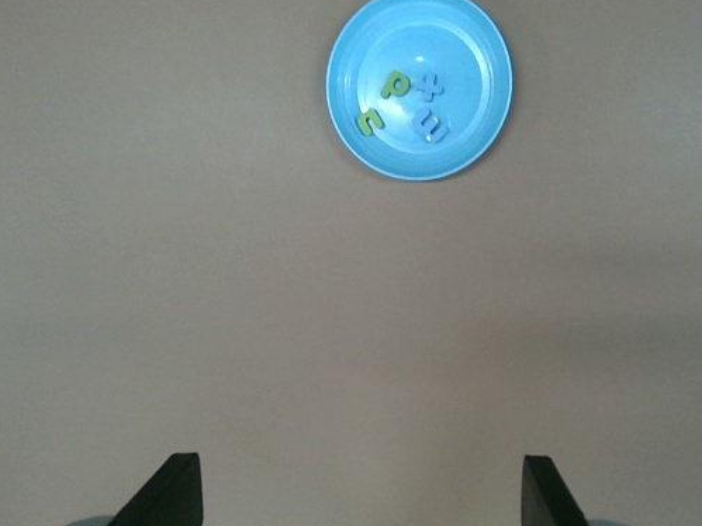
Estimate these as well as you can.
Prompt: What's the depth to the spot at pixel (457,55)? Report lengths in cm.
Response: Estimated at 59.2 cm.

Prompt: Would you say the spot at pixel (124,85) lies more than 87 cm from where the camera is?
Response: No

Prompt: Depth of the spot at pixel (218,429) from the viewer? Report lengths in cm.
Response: It's roughly 72.0 cm from the lens.

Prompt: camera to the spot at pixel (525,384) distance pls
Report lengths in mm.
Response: Roughly 640 mm.

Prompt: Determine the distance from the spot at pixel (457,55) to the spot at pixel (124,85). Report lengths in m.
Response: Looks like 0.389 m.

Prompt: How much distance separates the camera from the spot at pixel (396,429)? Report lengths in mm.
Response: It's 678 mm away.

